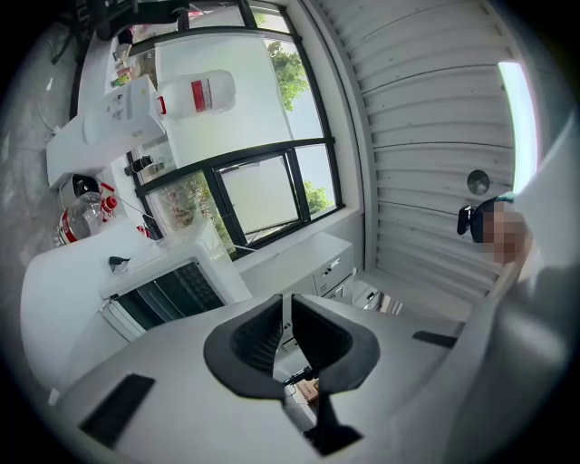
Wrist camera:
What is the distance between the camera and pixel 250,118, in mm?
1178 mm
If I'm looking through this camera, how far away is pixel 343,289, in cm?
119.3 cm
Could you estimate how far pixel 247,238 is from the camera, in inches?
61.8 in
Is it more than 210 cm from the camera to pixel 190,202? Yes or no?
No
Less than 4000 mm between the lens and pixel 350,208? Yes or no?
Yes
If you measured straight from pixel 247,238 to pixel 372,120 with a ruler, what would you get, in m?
2.174 m
